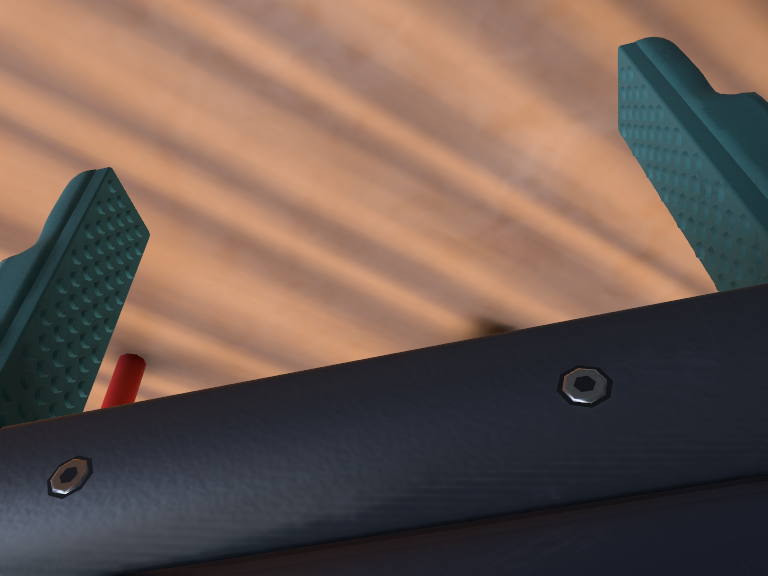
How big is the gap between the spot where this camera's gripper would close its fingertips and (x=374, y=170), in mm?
162

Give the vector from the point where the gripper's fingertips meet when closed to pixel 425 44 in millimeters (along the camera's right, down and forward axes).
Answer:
(21, -68, 122)

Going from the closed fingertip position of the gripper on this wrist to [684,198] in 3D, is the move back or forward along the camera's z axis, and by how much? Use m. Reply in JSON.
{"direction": "back", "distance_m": 0.035}

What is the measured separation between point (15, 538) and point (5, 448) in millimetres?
13

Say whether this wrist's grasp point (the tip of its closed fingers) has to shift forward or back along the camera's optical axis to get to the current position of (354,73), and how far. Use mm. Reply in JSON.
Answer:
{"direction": "forward", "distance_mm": 129}

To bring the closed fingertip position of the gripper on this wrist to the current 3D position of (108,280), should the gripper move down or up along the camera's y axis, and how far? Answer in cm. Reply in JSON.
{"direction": "down", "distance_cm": 3.0}

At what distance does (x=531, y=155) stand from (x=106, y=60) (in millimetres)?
186

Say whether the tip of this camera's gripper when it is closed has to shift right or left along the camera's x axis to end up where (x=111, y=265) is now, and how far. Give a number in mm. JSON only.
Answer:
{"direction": "left", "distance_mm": 52}

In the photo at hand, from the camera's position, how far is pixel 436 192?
31.9 centimetres

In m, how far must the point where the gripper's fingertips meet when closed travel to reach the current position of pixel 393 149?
0.157

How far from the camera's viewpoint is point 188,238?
33.1cm

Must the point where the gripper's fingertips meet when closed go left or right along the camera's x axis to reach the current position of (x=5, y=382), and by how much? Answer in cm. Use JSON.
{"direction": "left", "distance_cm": 5.4}

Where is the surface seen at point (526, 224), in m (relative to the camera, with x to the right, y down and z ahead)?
(0.071, -0.032, 0.333)

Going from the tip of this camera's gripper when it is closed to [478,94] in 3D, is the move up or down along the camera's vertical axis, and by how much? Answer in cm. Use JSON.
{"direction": "up", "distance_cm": 5.2}

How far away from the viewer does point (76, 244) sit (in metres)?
0.130

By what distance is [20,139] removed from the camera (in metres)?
0.293

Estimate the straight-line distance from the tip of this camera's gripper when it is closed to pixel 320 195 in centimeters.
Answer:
17.1

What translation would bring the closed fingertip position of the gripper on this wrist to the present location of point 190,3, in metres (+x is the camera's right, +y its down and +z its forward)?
(-0.070, -0.078, 0.109)

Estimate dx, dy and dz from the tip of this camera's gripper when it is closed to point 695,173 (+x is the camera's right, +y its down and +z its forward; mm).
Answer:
(54, 13, -42)
